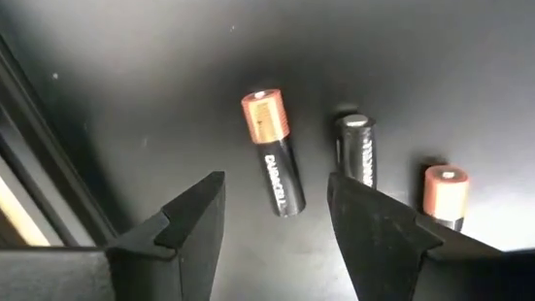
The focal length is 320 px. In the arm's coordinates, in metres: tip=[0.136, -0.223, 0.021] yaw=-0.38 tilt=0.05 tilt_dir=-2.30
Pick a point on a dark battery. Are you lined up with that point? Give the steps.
Dark battery: at (262, 103)
Going straight down, the gripper lands at: (274, 165)
Error right in the picture ≈ -0.004 m
Error up in the picture ≈ 0.024 m
Picture right, in the arm's axes = (cos(yaw), sin(yaw)) = (cos(-0.38), sin(-0.38)) = (0.929, -0.371)
Picture up, in the arm's axes = (-sin(yaw), cos(yaw)) = (0.371, 0.929)
Move = error right × picture right + error up × picture up = -0.004 × (0.929, -0.371) + 0.024 × (0.371, 0.929) = (0.005, 0.024) m
New position = tip + move = (0.136, -0.223) + (0.005, 0.024) = (0.141, -0.199) m
Length of the move = √(0.005² + 0.024²) = 0.025 m
Lined up (within 0.02 m)? 0.025 ≥ 0.02, so no
